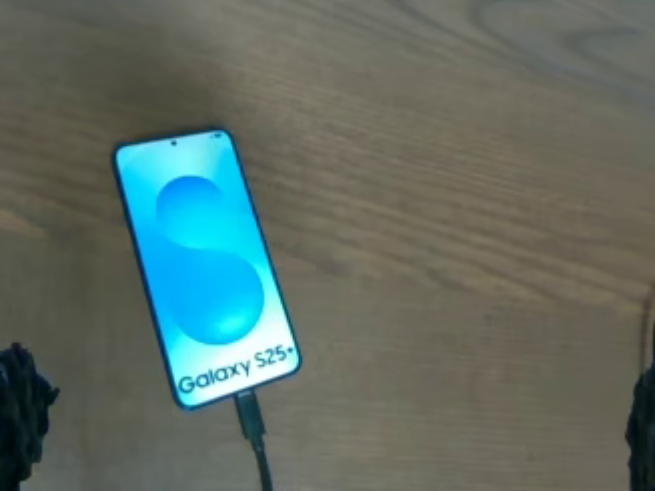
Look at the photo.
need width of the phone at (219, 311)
about 7.4 cm
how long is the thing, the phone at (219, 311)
about 15.3 cm
